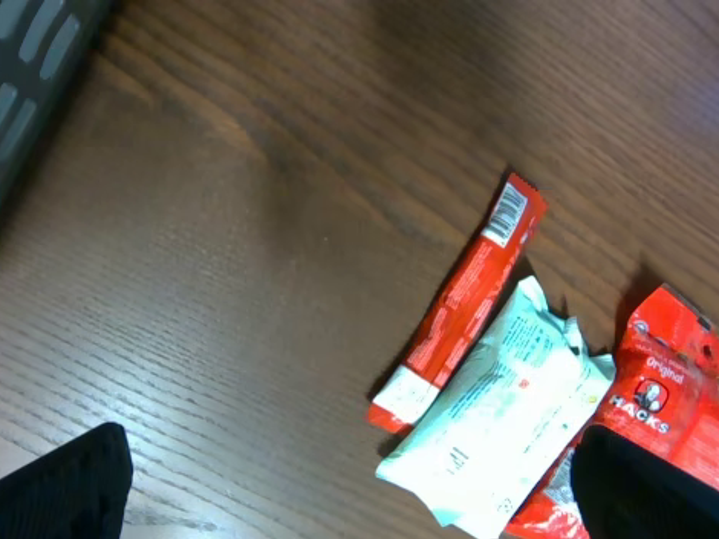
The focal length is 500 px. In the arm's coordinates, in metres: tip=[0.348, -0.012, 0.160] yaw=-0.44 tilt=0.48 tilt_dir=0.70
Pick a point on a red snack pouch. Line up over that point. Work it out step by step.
Red snack pouch: pixel (455, 320)
Where the gripper would land: (276, 334)
Gap right in the picture ≈ 0.095 m
Gap up in the picture ≈ 0.007 m
Picture right, in the arm's axes = (cos(yaw), sin(yaw)) = (cos(-0.44), sin(-0.44)) = (0.905, -0.426)
Picture up, in the arm's axes = (-sin(yaw), cos(yaw)) = (0.426, 0.905)
Move = gap right × picture right + gap up × picture up = 0.095 × (0.905, -0.426) + 0.007 × (0.426, 0.905) = (0.089, -0.034) m
Goal = tip + move = (0.348, -0.012) + (0.089, -0.034) = (0.437, -0.046) m
Distance to move = √(0.089² + (-0.034)²) = 0.095 m
Lined up before moving (within 0.02 m)? 0.095 ≥ 0.02, so no
